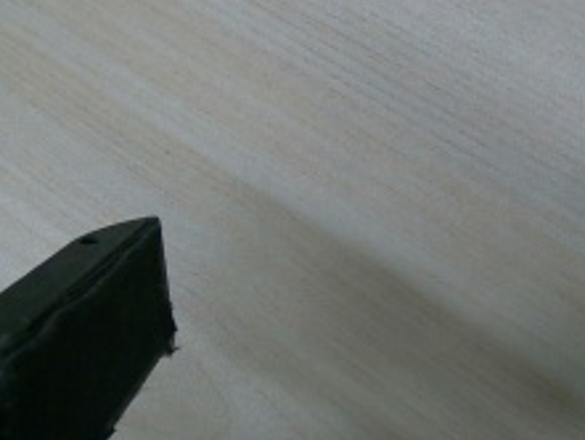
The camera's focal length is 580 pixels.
Check: the spot at (517, 412) nearer than 5 centimetres to camera? Yes or no? no
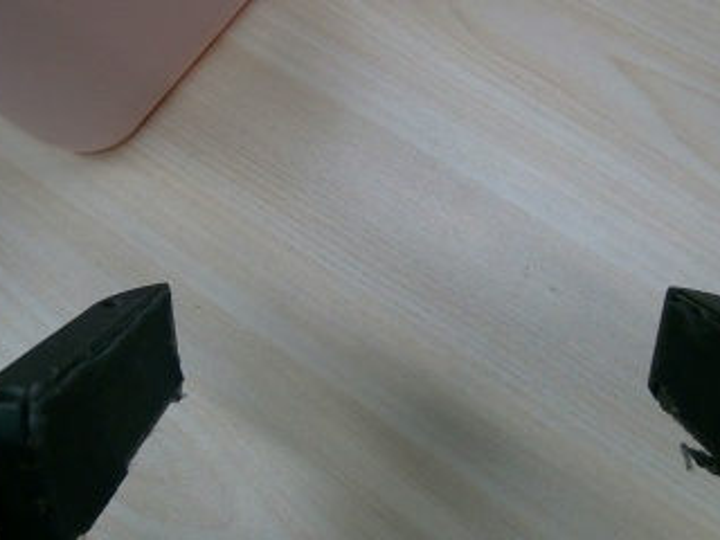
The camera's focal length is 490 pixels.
Check: the spot at (673, 34) nearer than 36 centimetres to camera? Yes or no? yes
